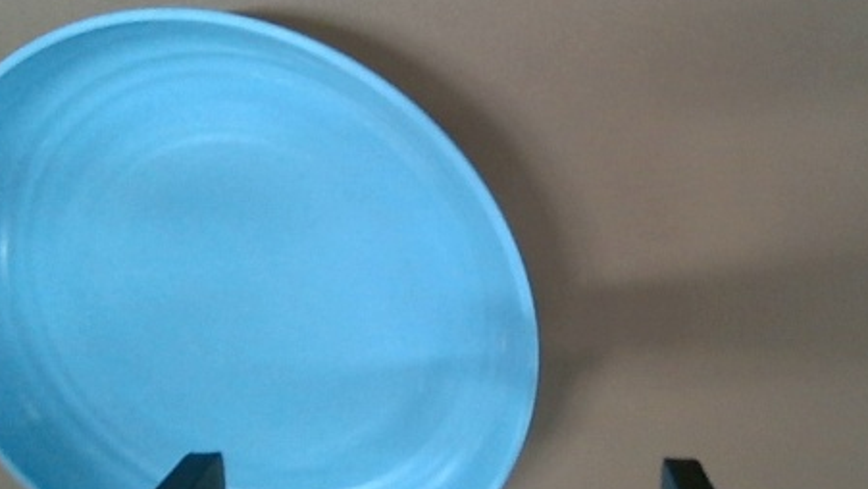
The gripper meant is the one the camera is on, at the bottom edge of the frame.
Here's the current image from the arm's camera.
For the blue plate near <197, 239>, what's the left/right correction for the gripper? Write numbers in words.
three inches left
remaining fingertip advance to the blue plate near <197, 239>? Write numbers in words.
three inches
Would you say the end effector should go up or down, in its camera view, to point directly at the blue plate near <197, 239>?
up
